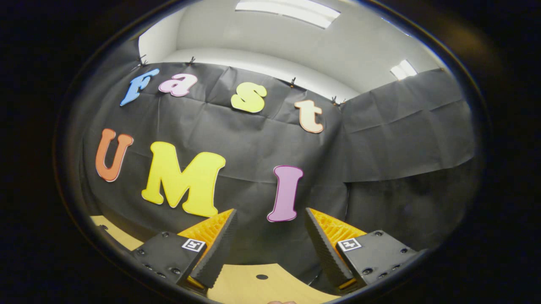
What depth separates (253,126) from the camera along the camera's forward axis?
66.6 cm

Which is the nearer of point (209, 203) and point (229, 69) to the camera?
point (209, 203)

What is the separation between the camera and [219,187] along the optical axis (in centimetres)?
50.6

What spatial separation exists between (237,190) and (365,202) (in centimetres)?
74.2

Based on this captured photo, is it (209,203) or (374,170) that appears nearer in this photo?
(209,203)

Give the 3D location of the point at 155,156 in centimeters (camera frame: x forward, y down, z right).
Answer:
(41.7, 0.7, -48.8)

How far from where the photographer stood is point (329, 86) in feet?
5.358

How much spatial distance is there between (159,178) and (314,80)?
2020mm

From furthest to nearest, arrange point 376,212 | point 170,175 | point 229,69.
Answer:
point 229,69 > point 376,212 > point 170,175

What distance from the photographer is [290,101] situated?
0.826m

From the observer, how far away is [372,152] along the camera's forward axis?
0.655 m

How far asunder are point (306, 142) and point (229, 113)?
459mm

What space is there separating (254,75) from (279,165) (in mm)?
684

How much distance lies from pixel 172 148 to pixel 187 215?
31.7 cm

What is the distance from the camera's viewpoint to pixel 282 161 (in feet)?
2.182

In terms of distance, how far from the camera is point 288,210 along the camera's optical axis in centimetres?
60.5

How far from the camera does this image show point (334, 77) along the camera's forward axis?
5.440 ft

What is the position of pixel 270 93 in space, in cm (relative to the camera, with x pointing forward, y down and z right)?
(77.5, -44.3, -0.5)

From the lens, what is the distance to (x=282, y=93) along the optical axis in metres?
0.821

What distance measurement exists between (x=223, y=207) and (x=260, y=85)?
0.796 meters

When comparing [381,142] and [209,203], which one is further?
[381,142]

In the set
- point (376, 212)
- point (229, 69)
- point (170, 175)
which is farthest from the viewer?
point (229, 69)

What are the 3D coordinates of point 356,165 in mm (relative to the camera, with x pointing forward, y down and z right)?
(740, 77, 541)
